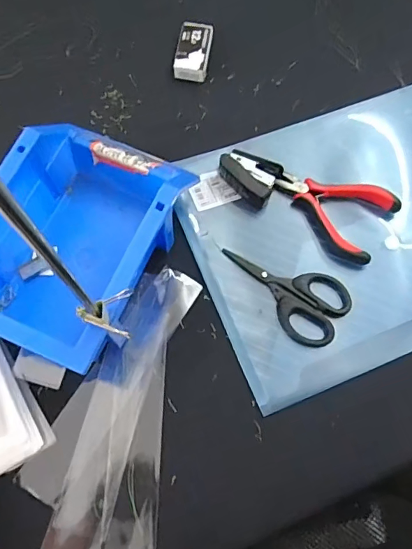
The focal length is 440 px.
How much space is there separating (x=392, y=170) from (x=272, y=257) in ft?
0.496

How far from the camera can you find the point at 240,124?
440 millimetres

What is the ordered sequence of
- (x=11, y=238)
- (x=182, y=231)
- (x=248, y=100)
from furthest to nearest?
(x=248, y=100), (x=182, y=231), (x=11, y=238)

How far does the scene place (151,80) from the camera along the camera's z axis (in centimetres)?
45.2

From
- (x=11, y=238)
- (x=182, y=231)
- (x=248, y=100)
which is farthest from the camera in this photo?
(x=248, y=100)

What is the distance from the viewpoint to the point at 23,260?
37.1 centimetres

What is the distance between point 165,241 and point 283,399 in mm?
165

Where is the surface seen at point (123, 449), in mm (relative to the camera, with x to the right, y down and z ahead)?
(-63, 134, 338)

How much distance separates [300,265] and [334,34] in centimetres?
27.4

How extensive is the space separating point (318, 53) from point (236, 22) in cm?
9.5

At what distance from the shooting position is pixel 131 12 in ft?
1.570

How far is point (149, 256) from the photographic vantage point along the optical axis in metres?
0.385

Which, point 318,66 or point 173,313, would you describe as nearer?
point 173,313

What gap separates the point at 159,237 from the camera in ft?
1.257

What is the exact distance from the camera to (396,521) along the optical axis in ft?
1.409

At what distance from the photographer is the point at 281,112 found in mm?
447

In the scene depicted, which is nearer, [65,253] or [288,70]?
[65,253]

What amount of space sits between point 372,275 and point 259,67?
0.811 ft

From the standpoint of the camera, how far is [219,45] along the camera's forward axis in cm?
46.7

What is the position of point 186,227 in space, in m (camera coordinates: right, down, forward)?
(-0.018, -0.042, 0.394)

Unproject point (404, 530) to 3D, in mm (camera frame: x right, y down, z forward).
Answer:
(190, 245, 421)

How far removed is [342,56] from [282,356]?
0.328 metres
